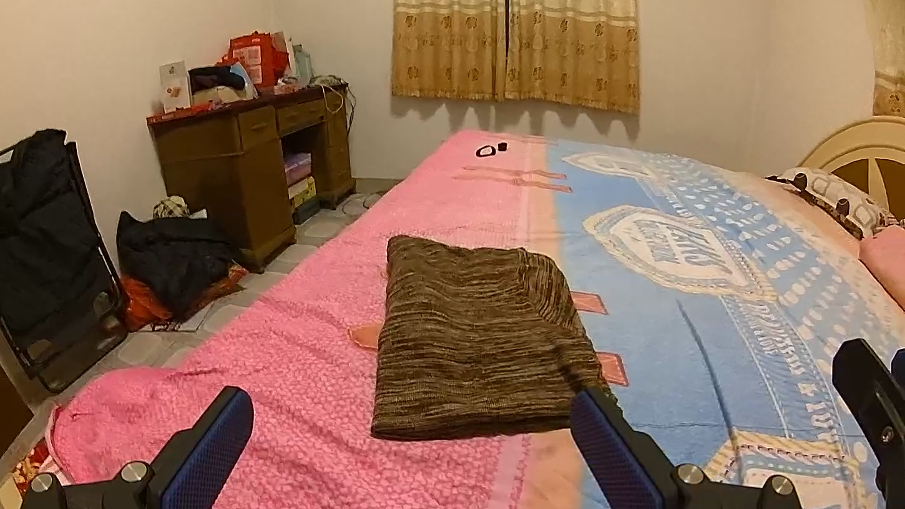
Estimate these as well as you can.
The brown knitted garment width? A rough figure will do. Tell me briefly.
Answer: Close to 7 inches.
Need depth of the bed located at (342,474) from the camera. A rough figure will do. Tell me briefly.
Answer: Maybe 9 inches.
